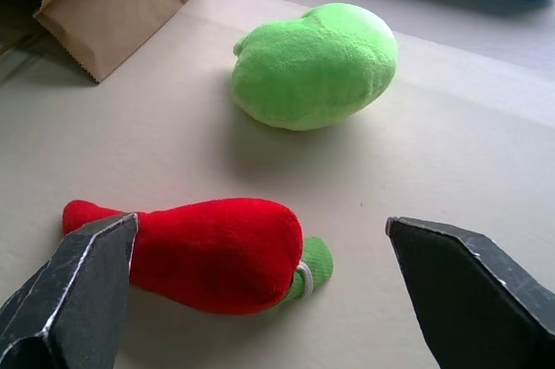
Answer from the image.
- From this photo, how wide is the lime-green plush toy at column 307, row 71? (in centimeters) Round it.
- around 6 centimeters
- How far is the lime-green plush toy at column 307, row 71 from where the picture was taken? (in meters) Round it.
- around 0.19 meters
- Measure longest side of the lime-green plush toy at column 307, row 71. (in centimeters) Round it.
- around 9 centimeters
